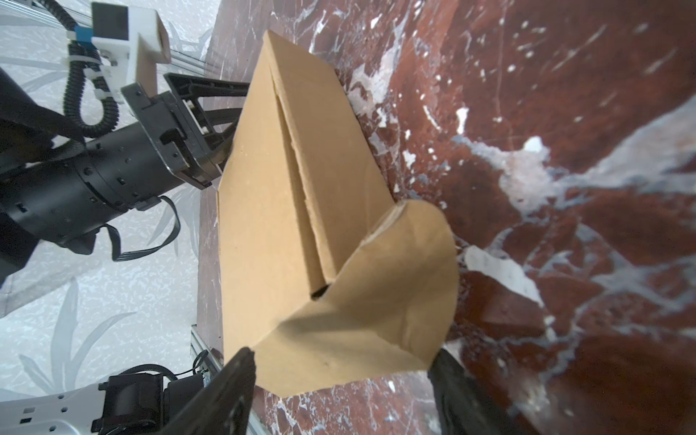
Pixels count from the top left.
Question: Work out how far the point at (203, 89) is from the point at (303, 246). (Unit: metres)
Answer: Roughly 0.179 m.

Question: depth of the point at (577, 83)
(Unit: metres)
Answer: Roughly 0.075 m.

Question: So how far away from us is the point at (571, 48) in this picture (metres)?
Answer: Roughly 0.077 m.

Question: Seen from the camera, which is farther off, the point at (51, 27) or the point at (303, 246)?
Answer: The point at (51, 27).

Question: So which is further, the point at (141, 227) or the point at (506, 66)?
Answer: The point at (141, 227).

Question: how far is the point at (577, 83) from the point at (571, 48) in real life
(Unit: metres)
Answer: Roughly 0.011 m.

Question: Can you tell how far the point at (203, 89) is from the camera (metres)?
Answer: Roughly 0.200 m.

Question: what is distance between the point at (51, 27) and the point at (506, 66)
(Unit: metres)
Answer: Roughly 0.981 m.

